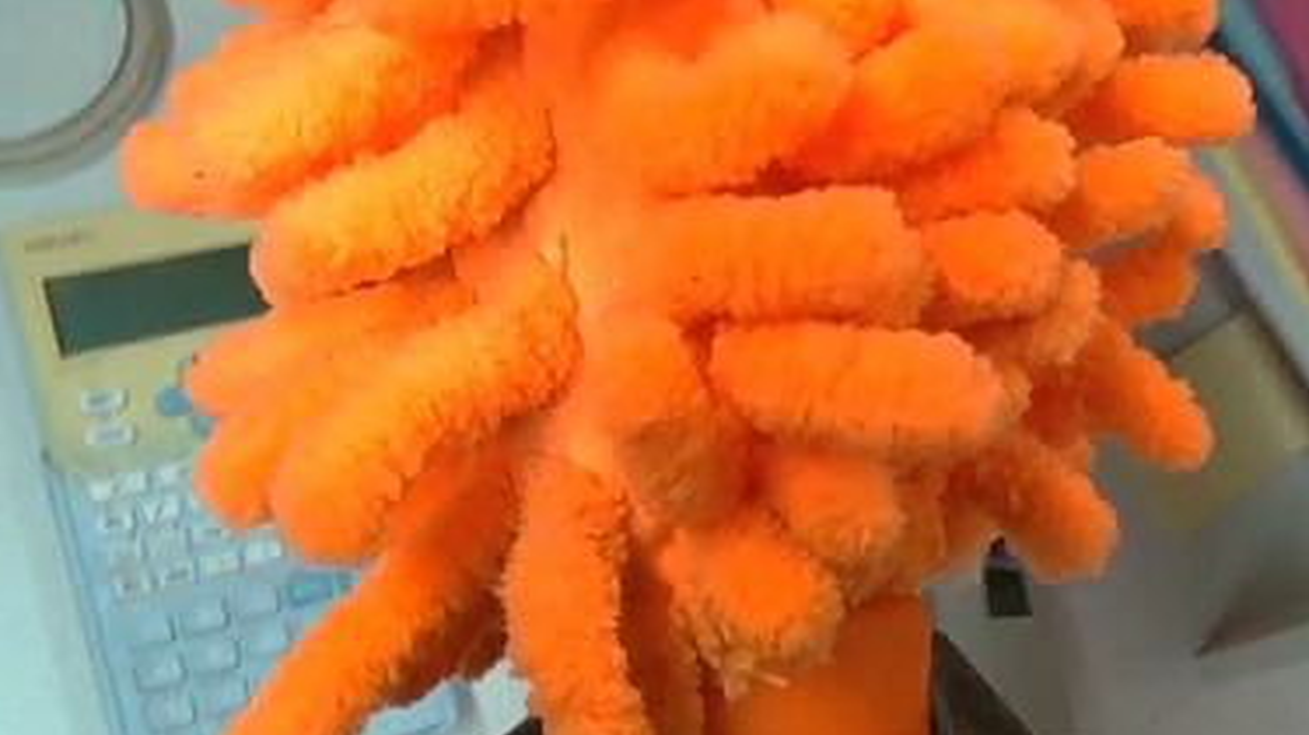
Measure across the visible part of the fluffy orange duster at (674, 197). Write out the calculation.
True size ~ 7.5 cm
Edges: (255, 258), (1246, 115)
Size in the image = sqrt((1246 - 255)**2 + (258 - 115)**2) = 1001 px
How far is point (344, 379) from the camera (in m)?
0.092
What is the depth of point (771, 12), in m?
0.088
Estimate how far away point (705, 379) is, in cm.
8.8
